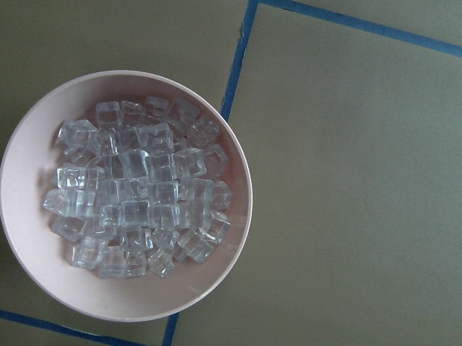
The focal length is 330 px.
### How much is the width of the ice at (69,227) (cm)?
approx. 2.9 cm

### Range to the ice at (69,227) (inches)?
approx. 12.1 in

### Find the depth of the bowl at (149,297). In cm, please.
approx. 30.5 cm

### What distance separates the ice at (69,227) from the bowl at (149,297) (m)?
approx. 0.098 m

